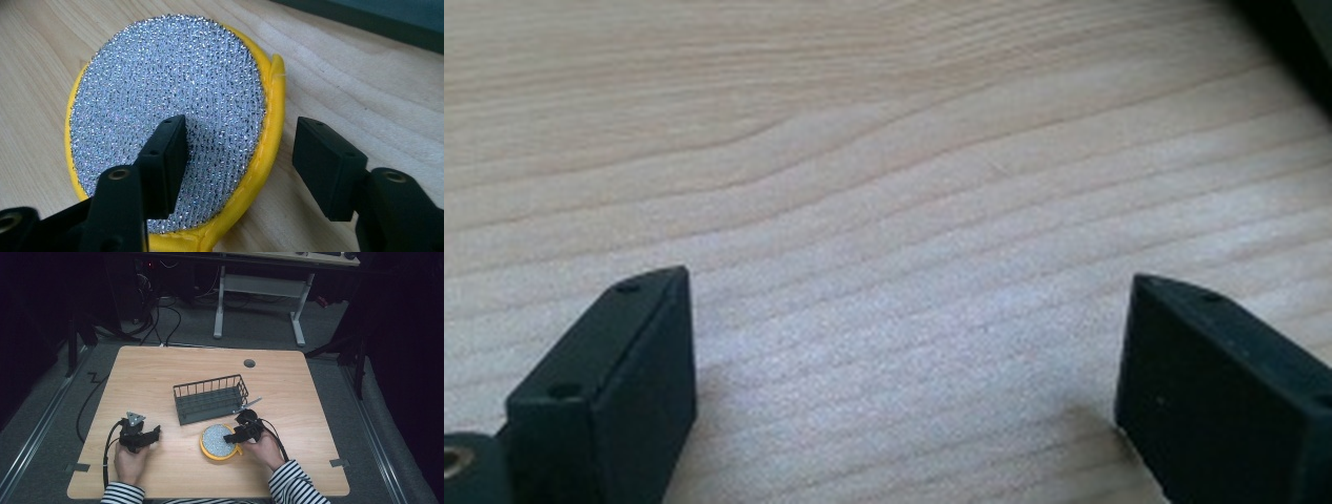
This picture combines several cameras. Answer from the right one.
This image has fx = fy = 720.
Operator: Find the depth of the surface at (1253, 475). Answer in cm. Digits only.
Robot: 7.2
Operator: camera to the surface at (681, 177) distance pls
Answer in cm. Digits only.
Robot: 12.8
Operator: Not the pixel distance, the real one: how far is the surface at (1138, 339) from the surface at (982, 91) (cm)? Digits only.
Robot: 6.9
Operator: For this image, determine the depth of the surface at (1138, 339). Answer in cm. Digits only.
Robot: 9.2
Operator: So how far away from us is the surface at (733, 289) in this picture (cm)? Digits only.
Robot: 11.8
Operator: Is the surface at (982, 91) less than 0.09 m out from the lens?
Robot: No.
